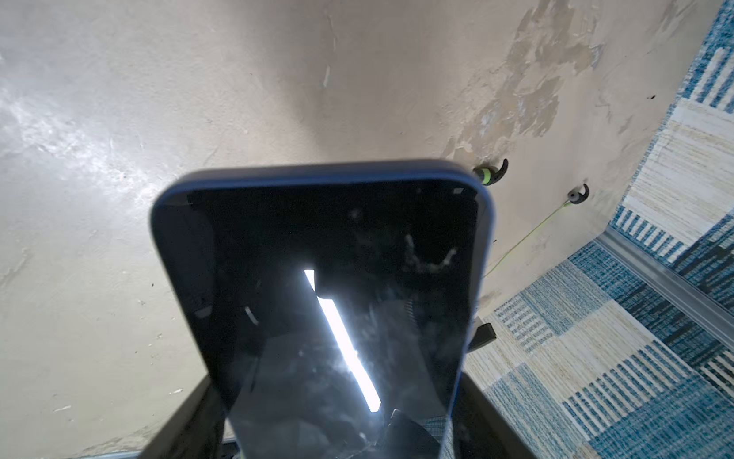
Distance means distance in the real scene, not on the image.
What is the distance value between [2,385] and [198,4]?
243 mm

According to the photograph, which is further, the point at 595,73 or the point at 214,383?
the point at 595,73

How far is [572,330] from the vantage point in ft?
2.086

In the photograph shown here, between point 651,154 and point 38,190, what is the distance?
2.186ft

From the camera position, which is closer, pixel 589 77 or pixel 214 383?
pixel 214 383

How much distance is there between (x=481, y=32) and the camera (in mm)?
173

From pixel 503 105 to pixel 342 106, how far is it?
0.134 m

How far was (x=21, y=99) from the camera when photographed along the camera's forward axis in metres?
0.095

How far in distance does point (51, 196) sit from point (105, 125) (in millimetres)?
41

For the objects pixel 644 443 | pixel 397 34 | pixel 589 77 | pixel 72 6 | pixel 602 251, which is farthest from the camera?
pixel 602 251

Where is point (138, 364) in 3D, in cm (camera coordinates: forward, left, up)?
(21.7, 17.5, -9.6)

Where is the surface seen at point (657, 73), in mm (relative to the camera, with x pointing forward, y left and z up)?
(307, -286, 145)

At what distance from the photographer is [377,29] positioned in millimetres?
142

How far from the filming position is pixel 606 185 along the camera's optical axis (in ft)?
1.489

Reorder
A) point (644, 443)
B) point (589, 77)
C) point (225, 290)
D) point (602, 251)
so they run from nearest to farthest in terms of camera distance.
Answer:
1. point (225, 290)
2. point (589, 77)
3. point (644, 443)
4. point (602, 251)

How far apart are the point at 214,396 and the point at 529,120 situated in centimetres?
28.1

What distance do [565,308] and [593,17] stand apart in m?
0.590

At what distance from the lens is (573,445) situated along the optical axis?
57.2 centimetres

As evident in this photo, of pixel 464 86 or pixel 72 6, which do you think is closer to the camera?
pixel 72 6

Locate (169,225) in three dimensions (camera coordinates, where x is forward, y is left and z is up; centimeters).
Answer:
(5.5, 3.8, 0.1)

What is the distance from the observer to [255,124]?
0.468ft

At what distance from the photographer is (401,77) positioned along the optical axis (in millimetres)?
166

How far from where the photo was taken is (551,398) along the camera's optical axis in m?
0.609
